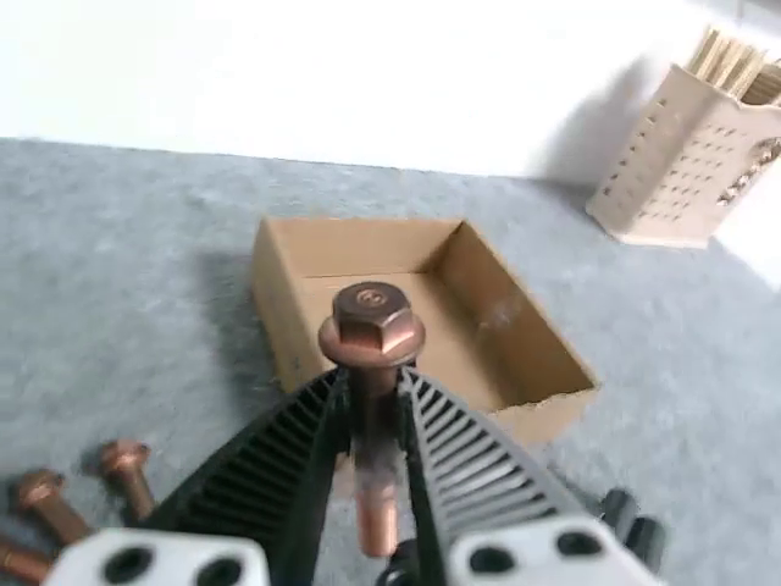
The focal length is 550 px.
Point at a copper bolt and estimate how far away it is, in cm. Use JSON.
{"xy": [39, 487], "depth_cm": 20.8}
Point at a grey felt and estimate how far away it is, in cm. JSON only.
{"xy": [134, 336], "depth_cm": 29.2}
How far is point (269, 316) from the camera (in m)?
0.306
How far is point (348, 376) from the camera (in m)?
0.113
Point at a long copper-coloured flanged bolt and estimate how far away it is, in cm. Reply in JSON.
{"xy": [123, 457], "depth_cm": 22.6}
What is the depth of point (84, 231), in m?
0.339
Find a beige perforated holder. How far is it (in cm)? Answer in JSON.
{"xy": [701, 145], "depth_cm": 52.1}
